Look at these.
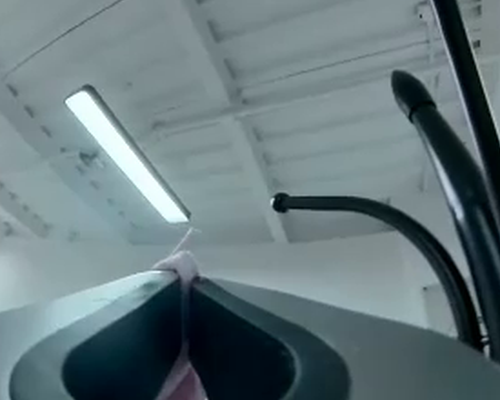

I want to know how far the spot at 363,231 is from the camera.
about 2.23 m
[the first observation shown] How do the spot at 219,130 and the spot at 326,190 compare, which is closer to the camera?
the spot at 219,130
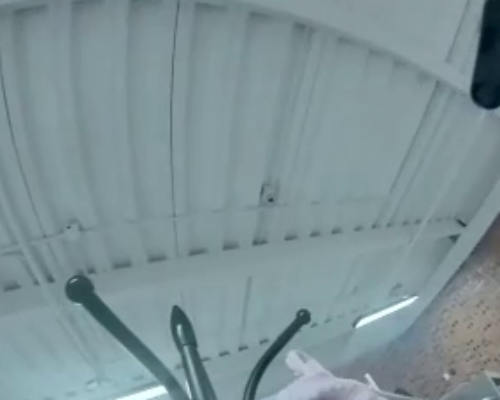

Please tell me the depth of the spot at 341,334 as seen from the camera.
about 3.07 m
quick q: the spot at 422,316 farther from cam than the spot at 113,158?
yes
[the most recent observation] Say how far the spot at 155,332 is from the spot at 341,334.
about 2.45 m
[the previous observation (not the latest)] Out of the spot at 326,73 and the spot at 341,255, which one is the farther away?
the spot at 341,255
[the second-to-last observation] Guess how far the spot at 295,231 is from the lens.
about 2.41 m
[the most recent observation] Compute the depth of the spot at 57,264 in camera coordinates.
about 1.35 m
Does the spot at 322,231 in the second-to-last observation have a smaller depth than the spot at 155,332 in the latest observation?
no
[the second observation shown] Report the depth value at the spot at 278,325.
about 2.56 m
